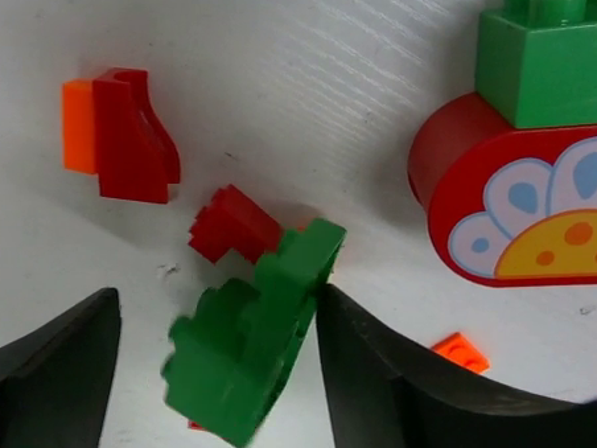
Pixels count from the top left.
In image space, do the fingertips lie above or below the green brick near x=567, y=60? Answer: The fingertips appear below the green brick near x=567, y=60 in the picture.
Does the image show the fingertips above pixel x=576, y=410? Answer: Yes.
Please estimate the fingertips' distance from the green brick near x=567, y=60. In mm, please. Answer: Looks like 99mm.
